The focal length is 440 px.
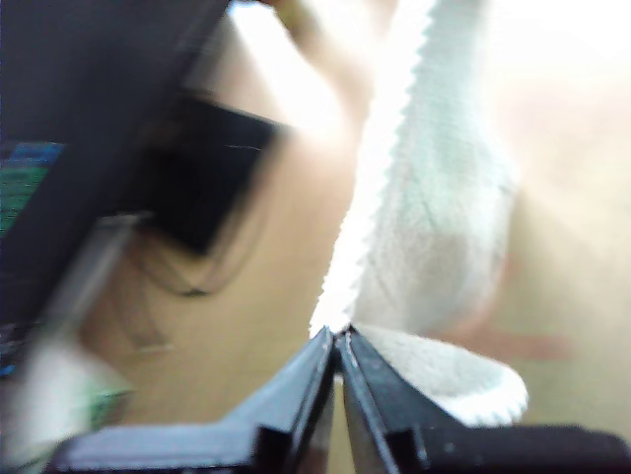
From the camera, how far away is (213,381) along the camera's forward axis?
45.8 centimetres

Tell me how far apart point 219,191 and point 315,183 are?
12.6 cm

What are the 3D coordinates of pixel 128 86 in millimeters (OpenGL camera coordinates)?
(-173, 140, -402)

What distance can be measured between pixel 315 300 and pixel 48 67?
29.7cm

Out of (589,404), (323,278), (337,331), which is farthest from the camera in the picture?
(323,278)

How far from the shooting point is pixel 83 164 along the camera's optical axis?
39.3 cm

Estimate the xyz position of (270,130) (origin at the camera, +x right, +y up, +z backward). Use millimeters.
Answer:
(-62, 133, -532)

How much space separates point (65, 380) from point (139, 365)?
75mm

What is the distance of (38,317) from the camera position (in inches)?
16.14

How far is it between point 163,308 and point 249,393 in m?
0.16

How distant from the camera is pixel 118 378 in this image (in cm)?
51.8

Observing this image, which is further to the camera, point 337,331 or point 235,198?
point 235,198

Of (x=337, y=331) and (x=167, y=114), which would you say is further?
(x=167, y=114)

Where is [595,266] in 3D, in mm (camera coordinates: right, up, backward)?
(204, -18, -334)

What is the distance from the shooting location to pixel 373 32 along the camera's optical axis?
52.2cm

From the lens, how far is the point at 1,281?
1.215 feet

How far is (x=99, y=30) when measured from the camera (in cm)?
37.2

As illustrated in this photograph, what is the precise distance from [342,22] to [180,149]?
262mm

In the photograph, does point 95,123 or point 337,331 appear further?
point 95,123

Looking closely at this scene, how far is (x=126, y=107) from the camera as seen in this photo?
1.333 ft

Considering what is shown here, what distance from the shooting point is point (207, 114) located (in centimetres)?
59.3

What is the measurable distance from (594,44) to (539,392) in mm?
303

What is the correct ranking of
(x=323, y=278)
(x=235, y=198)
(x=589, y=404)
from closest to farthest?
1. (x=589, y=404)
2. (x=323, y=278)
3. (x=235, y=198)
